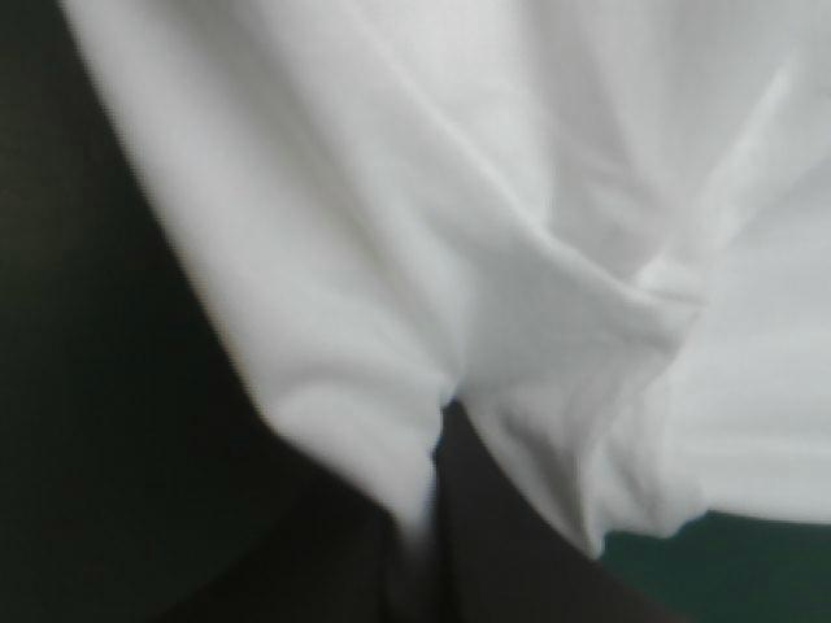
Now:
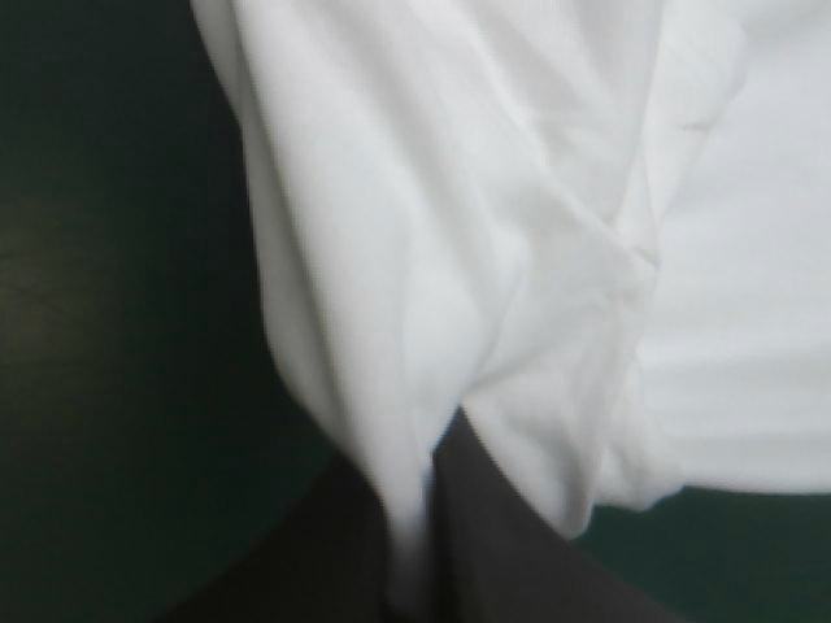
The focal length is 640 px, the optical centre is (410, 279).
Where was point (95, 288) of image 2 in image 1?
out of view
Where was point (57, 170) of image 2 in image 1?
out of view
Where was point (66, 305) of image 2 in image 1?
out of view
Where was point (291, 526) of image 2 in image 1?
on the gripper
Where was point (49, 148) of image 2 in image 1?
out of view
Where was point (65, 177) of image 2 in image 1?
out of view
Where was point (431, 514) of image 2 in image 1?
on the gripper
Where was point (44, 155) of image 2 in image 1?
out of view
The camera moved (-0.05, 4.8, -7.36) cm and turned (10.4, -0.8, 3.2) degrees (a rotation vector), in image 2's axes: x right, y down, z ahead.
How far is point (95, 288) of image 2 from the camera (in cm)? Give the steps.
In image 1: out of view, so can't triangulate
Estimated depth: about 17.3 cm
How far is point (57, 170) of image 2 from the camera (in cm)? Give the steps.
In image 1: out of view, so can't triangulate
Estimated depth: about 16.7 cm
